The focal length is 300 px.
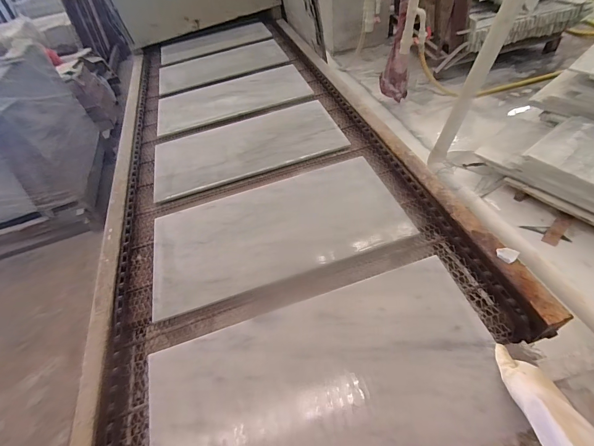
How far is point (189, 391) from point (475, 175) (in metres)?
1.71

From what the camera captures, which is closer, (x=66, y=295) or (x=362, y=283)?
(x=362, y=283)

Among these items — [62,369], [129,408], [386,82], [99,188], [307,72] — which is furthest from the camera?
[386,82]

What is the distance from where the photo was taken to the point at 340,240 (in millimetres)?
706

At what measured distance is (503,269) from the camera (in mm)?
599

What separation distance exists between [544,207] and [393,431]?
4.732 ft

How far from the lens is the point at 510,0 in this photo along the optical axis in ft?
3.68

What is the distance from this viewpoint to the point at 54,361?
1.40 meters

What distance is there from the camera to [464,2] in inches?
74.16

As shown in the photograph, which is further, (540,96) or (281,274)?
(540,96)

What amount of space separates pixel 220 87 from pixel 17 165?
0.97 metres

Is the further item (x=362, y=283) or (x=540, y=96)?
(x=540, y=96)

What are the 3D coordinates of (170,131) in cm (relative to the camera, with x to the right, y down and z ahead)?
(-45.7, -32.9, 108.7)

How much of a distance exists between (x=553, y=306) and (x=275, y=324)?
500 millimetres

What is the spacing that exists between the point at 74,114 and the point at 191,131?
46.13 inches

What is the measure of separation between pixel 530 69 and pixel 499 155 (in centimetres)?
116.0

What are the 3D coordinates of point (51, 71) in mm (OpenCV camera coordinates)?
(-1263, -780, 1551)

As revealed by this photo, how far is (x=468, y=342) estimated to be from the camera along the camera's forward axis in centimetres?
50.8

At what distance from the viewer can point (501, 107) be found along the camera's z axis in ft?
6.77

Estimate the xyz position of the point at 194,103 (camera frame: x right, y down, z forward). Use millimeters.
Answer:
(-366, -426, 1077)

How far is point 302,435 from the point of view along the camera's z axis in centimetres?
49.7

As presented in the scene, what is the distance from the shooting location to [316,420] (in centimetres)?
50.8

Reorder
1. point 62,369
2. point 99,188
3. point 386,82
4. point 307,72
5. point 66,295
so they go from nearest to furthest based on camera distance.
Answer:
point 307,72 < point 62,369 < point 66,295 < point 99,188 < point 386,82
